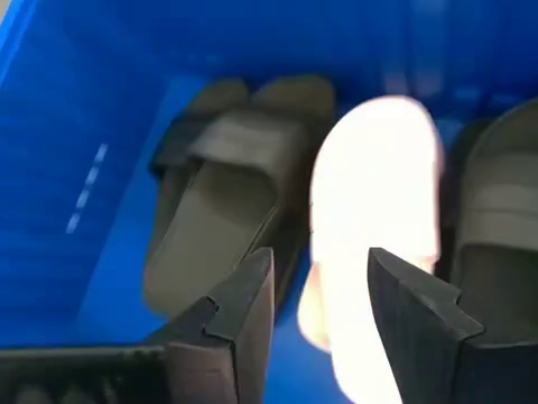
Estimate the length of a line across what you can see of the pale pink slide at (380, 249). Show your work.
Actual size ≈ 9.3 cm
Edges: (312, 243), (438, 255)
Apparent size = √((438 − 312)² + (255 − 243)²) = 127 px
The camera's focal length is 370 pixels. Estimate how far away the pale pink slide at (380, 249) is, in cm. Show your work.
Distance = focal length × actual size / apparent size = 370 × 9.3 / 127 = 27.1 cm
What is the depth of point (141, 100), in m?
0.496
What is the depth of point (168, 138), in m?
0.453
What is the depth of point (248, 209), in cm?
32.2
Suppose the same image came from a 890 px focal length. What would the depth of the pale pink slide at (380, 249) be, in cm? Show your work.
Distance = focal length × actual size / apparent size = 890 × 9.3 / 127 = 65.2 cm
